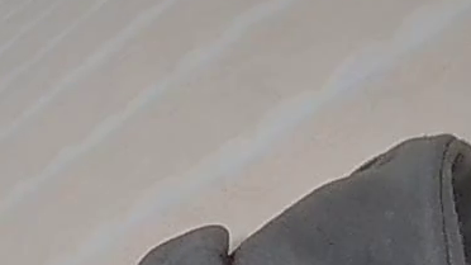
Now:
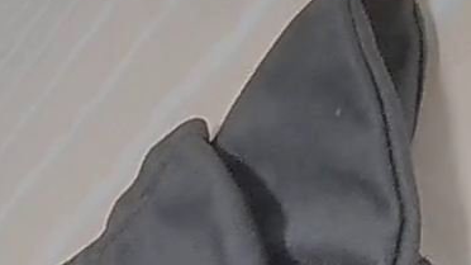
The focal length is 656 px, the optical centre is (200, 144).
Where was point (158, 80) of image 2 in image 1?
[157, 155]
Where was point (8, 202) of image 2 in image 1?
out of view
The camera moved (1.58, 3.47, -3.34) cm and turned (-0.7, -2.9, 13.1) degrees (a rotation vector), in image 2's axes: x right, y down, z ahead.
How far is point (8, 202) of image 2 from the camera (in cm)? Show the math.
In image 1: out of view, so can't triangulate
Estimated depth ≈ 39.6 cm
